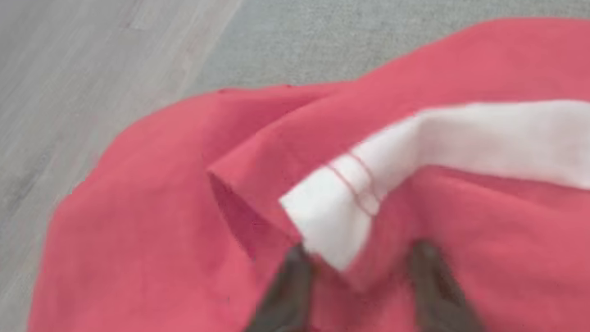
<question>Tell me how far into the scene the surface at (163, 11) sits, measured from the camera.
Options: 59 cm | 83 cm | 118 cm</question>
<answer>83 cm</answer>
<question>How much further from the camera does the surface at (152, 47) appear to be than the surface at (75, 237)?
Options: 218 cm | 63 cm | 117 cm</question>
<answer>63 cm</answer>
<question>If you measured from the camera, would the surface at (347, 10) or the surface at (47, 208) be closer?
Options: the surface at (347, 10) | the surface at (47, 208)</question>
<answer>the surface at (347, 10)</answer>
<question>Give the depth of the surface at (114, 254) relative to the camera.
Options: 24 cm | 10 cm | 37 cm | 15 cm</question>
<answer>15 cm</answer>
<question>Between the surface at (114, 254) and the surface at (163, 11), how far is it?
Options: 77 cm | 9 cm | 37 cm | 18 cm</question>
<answer>77 cm</answer>
<question>Tell me the distance from the viewpoint to the surface at (554, 74).
Options: 23 cm | 12 cm | 7 cm</question>
<answer>12 cm</answer>
